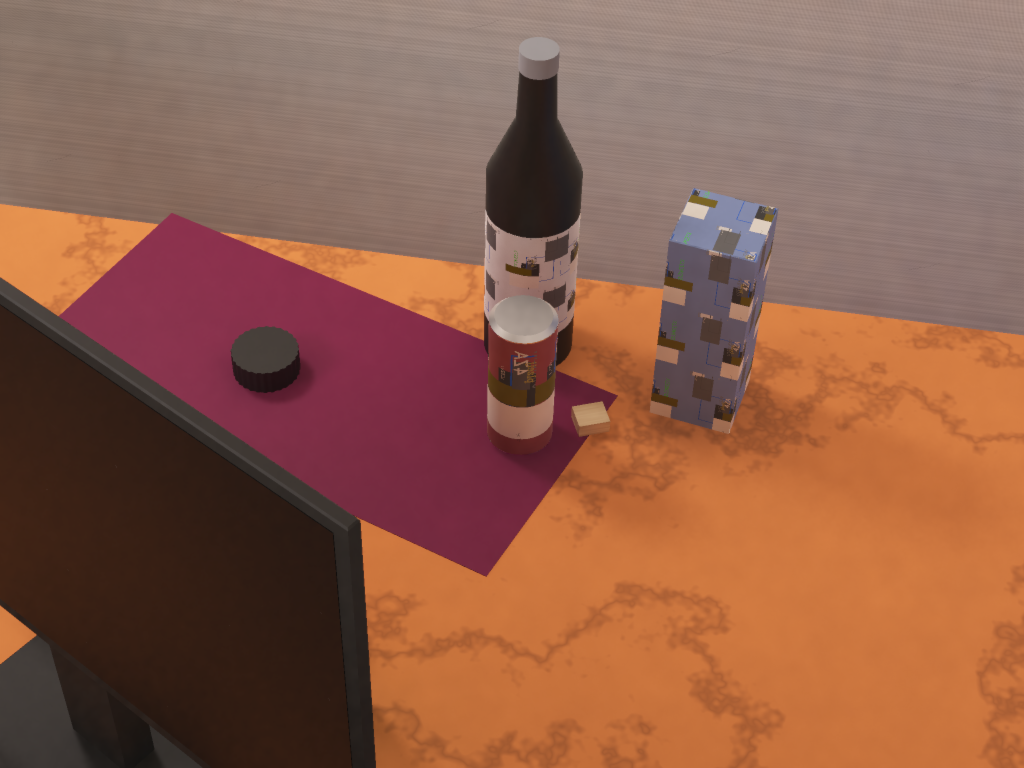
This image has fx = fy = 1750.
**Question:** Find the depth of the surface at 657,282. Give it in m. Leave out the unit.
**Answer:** 1.96

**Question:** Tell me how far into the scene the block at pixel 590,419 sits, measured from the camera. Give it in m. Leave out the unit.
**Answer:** 1.42

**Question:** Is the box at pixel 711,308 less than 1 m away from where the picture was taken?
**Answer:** no

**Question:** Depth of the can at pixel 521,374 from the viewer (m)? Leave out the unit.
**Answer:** 1.34

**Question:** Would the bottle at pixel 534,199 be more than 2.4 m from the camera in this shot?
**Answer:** no

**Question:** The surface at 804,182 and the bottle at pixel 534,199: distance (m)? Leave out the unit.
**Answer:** 0.57

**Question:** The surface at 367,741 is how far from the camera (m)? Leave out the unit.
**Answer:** 0.87

